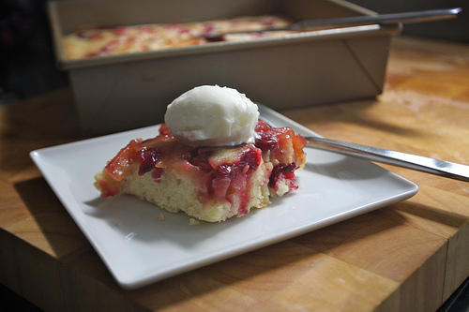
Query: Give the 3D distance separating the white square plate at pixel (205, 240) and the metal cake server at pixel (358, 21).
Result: 29.3 centimetres.
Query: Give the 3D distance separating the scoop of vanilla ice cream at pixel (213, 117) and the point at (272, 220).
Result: 6.6 centimetres.
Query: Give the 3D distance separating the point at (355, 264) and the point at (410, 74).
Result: 35.4 centimetres.
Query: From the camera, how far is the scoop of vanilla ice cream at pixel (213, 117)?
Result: 41.4 centimetres.
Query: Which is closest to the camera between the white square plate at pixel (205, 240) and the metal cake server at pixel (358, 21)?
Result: The white square plate.
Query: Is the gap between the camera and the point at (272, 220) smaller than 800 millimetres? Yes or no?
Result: Yes.
